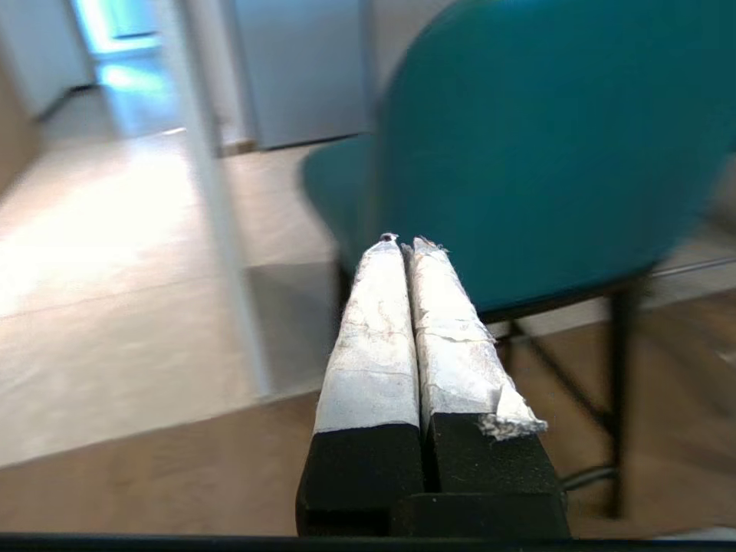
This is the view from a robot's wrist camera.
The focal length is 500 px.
Need to know the nearer one: the point at (5, 386) or the teal stool at (558, 152).
The teal stool at (558, 152)
Say the depth of the point at (73, 266). Use cm. Roughly is fine. Don't use digits.
One hundred seventy centimetres
Any idea how far the point at (73, 266) is from the point at (193, 112), in cm? Roughly is fine. Don't use digits.
One hundred twenty-one centimetres
Which of the point at (117, 458) and the point at (217, 44) is the camera farther from?
The point at (217, 44)
What margin of depth does the point at (66, 38) have over the point at (193, 112), in cm? Roughly is fine. Don't use digits.
Three hundred seventeen centimetres
Could you estimate how far the point at (688, 291) is from the camera, in cm? Roughly is fine. Don't use digits.
One hundred thirty-seven centimetres
How far is the teal stool at (558, 152) located from the point at (5, 386), in cm? Roughly is fine. Don't use digits.
One hundred forty centimetres
